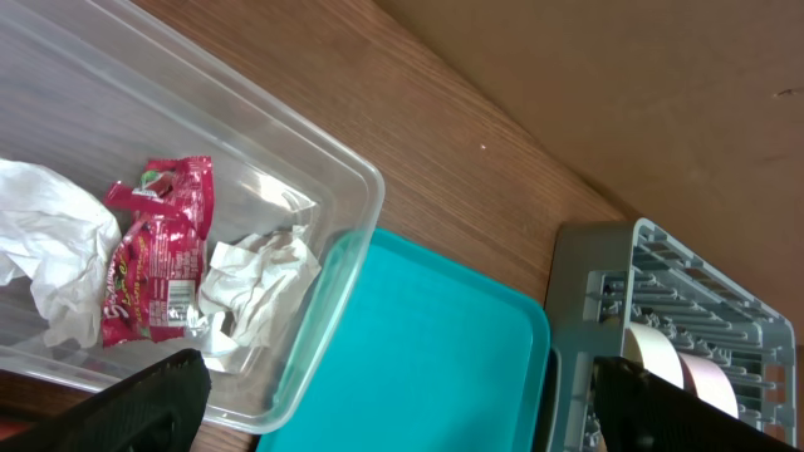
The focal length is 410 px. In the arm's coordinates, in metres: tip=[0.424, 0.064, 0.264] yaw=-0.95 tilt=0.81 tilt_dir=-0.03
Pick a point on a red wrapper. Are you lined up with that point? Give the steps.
Red wrapper: at (157, 268)
Where the gripper would land, going straight down: (223, 314)
Gap right in the picture ≈ -0.045 m
Gap up in the picture ≈ 0.033 m
Picture right, in the arm's axes = (cos(yaw), sin(yaw)) = (cos(-0.95), sin(-0.95)) = (0.582, -0.813)
Picture up, in the arm's axes = (-sin(yaw), cos(yaw)) = (0.813, 0.582)
Move = gap right × picture right + gap up × picture up = -0.045 × (0.582, -0.813) + 0.033 × (0.813, 0.582) = (0.001, 0.056) m
Goal = tip + move = (0.424, 0.064) + (0.001, 0.056) = (0.425, 0.120) m
Distance to move = √(0.001² + 0.056²) = 0.056 m
Lined up (within 0.02 m)? 0.056 ≥ 0.02, so no
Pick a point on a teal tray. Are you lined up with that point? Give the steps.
Teal tray: at (425, 384)
Where the gripper would land, going straight down: (223, 314)
Gap right in the picture ≈ 0.198 m
Gap up in the picture ≈ -0.074 m
Picture right, in the arm's axes = (cos(yaw), sin(yaw)) = (cos(-0.95), sin(-0.95)) = (0.582, -0.813)
Picture up, in the arm's axes = (-sin(yaw), cos(yaw)) = (0.813, 0.582)
Move = gap right × picture right + gap up × picture up = 0.198 × (0.582, -0.813) + (-0.074) × (0.813, 0.582) = (0.055, -0.204) m
Goal = tip + move = (0.424, 0.064) + (0.055, -0.204) = (0.479, -0.140) m
Distance to move = √(0.055² + (-0.204)²) = 0.211 m
Lined up (within 0.02 m)? 0.211 ≥ 0.02, so no
